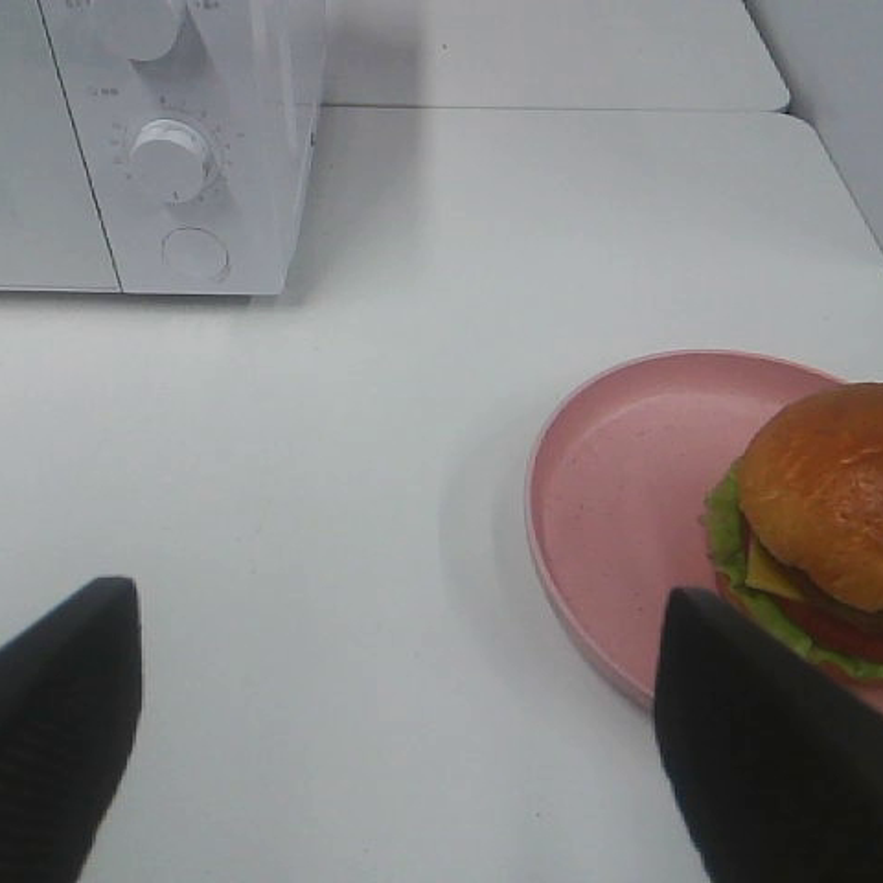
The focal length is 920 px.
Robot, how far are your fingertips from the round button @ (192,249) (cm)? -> 41.6
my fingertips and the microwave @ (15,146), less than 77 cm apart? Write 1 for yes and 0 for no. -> 1
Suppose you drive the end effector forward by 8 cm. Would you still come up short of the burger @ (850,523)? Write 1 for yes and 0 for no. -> 1
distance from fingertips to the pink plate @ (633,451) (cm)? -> 34.8
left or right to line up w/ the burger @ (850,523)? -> right
